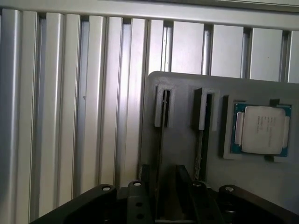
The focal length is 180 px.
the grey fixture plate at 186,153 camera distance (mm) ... 173
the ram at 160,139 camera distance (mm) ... 168
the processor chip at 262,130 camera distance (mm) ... 161
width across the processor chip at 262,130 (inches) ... 2.0
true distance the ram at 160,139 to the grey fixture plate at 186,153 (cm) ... 2.9
